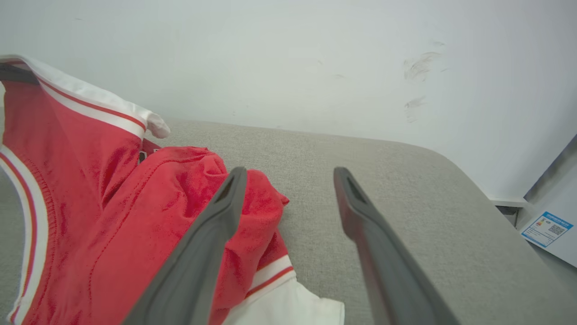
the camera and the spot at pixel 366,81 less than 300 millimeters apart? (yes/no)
no

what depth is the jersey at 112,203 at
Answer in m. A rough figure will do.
Roughly 0.17 meters from the viewpoint.

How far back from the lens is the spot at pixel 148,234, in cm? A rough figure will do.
Its depth is about 15 centimeters.

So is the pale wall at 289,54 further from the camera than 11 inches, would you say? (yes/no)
yes

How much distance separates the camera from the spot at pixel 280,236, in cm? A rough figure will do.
Roughly 21 centimeters.

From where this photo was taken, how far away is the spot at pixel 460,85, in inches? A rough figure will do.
I'd estimate 21 inches.

